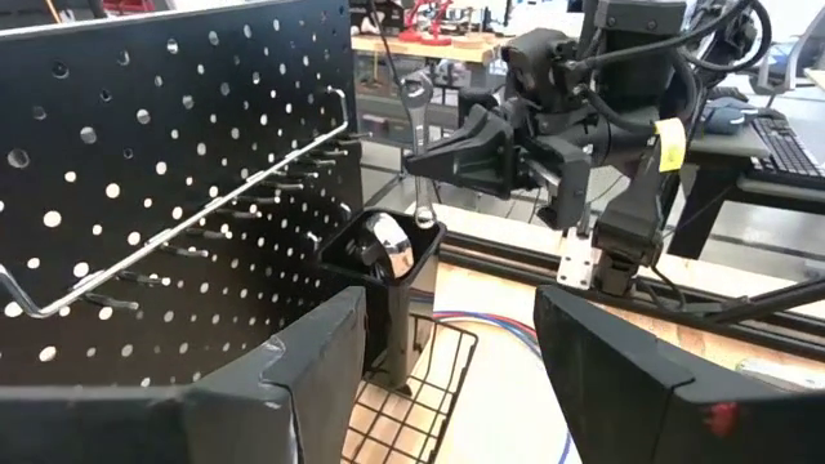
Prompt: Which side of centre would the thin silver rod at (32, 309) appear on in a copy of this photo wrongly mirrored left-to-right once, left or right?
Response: right

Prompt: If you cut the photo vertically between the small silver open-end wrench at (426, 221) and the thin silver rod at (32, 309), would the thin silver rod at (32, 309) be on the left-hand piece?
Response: yes

